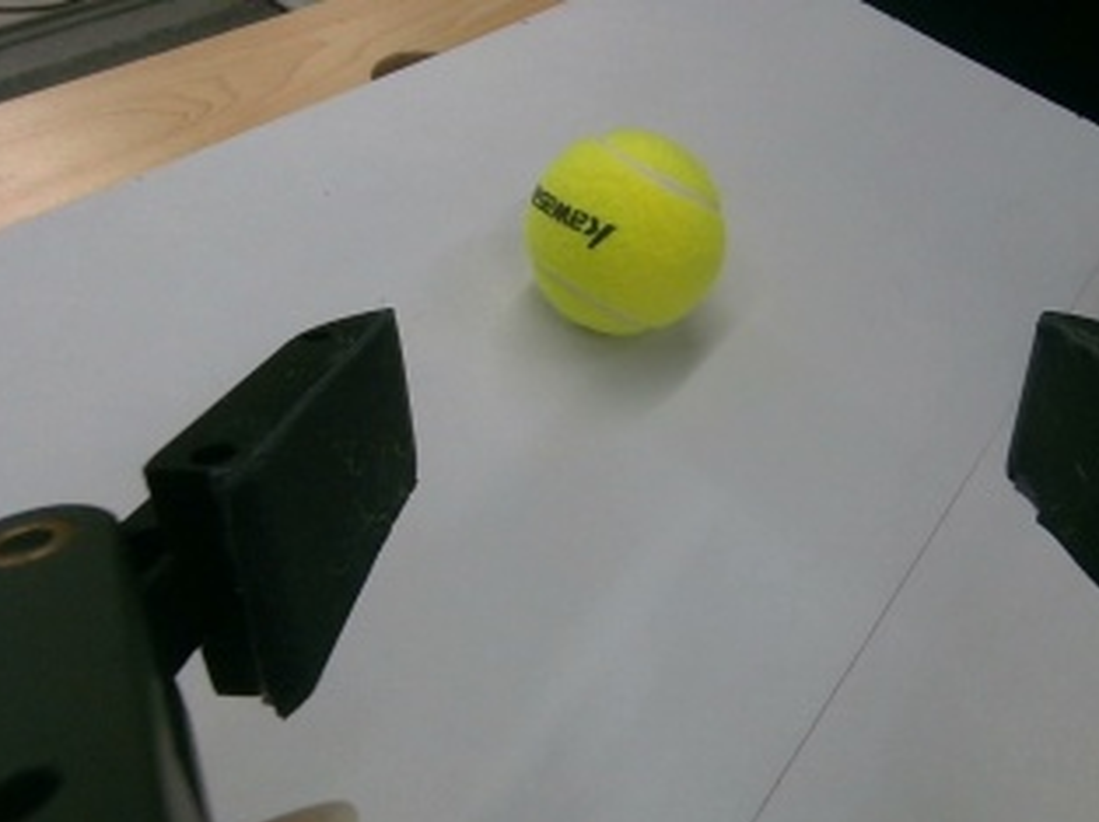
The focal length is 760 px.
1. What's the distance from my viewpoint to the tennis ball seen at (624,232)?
around 22.6 centimeters
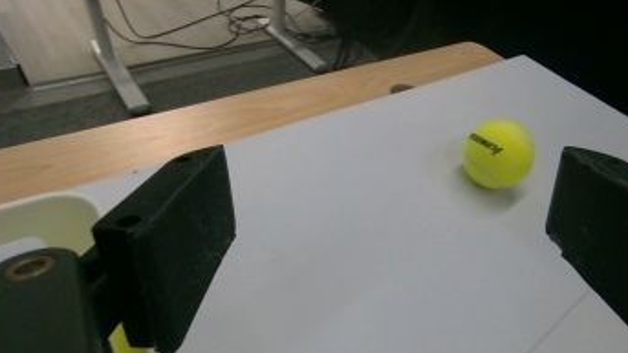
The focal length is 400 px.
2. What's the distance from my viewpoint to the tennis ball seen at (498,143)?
around 35.6 centimeters
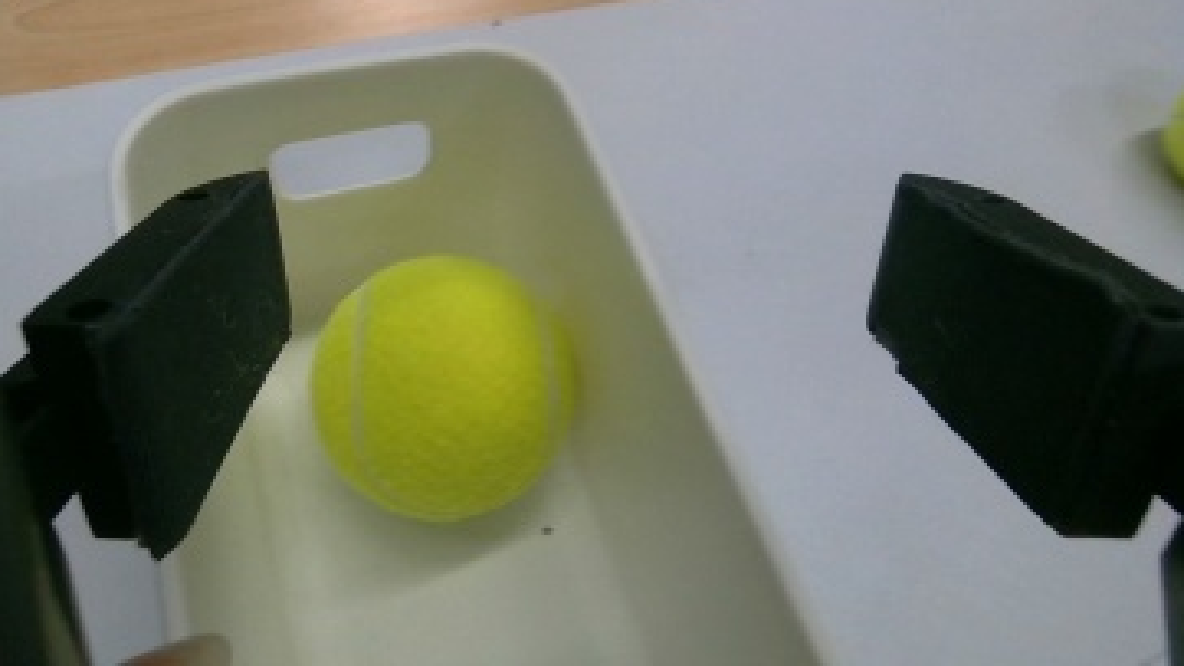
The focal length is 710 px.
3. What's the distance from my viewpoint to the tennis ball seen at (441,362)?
around 17.7 centimeters
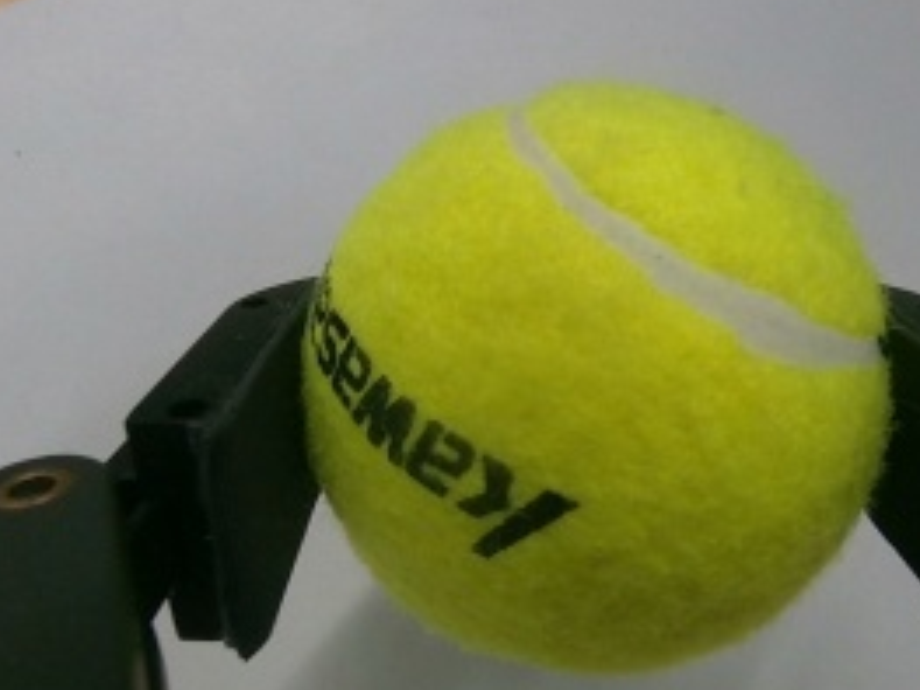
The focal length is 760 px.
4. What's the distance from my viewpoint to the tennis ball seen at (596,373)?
around 7.0 centimeters
